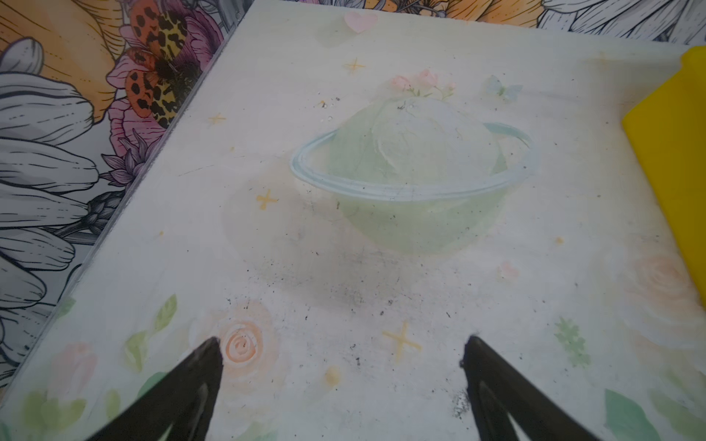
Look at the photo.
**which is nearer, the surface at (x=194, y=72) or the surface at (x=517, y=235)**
surface at (x=517, y=235)

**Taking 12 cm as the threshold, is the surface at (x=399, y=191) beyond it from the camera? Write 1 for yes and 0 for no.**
1

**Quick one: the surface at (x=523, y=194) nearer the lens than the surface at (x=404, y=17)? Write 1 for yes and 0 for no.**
1

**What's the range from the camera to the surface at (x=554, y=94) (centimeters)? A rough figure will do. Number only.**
31

